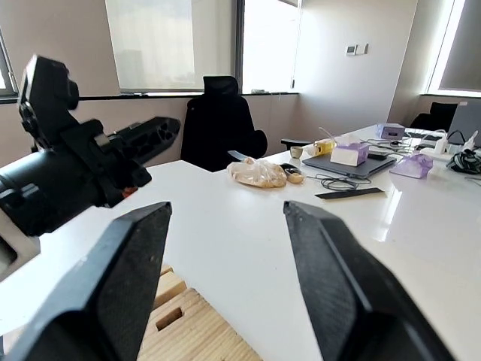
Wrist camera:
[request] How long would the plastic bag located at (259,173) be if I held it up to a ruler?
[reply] 7.7 in.
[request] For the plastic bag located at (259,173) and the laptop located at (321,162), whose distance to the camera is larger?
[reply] The laptop.
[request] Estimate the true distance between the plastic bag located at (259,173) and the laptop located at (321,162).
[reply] 12.4 in.
